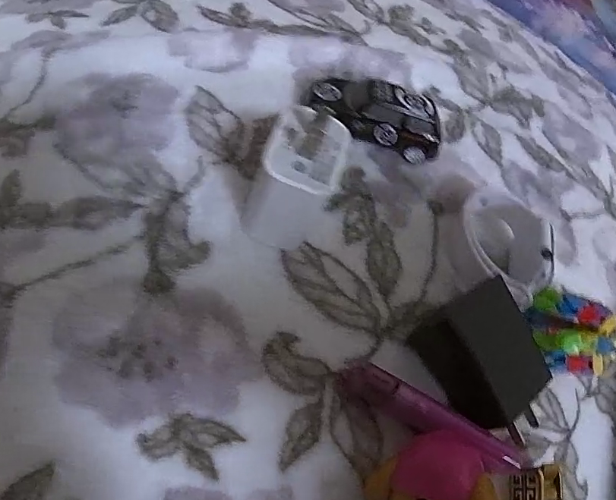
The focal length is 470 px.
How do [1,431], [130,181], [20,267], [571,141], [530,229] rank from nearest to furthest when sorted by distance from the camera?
[1,431]
[20,267]
[130,181]
[530,229]
[571,141]

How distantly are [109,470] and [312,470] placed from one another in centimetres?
7.2

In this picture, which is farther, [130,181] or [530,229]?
[530,229]

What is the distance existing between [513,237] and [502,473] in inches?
4.63

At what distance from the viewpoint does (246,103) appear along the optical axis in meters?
0.228

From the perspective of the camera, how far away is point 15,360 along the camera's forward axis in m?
0.142

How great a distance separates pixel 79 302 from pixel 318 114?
0.384ft

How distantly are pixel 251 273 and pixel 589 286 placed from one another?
0.651 feet

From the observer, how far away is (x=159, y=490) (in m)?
0.135

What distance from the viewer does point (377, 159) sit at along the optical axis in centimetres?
23.3

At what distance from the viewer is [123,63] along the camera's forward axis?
0.220 m

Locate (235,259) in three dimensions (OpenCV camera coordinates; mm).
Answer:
(-28, 4, 184)

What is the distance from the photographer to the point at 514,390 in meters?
0.164

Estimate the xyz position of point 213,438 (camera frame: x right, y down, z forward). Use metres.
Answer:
(-0.032, 0.065, 0.149)

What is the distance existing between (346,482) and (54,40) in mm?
273

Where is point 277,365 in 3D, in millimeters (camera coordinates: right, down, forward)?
(-11, 43, 168)

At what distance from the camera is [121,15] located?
0.248m

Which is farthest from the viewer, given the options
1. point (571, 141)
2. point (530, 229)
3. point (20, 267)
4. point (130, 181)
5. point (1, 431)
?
point (571, 141)

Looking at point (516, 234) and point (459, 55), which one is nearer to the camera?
point (516, 234)

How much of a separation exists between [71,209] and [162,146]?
50 mm

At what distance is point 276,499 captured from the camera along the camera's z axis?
0.145 m

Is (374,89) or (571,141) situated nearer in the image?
(374,89)

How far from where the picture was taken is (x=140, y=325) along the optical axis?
0.528 ft
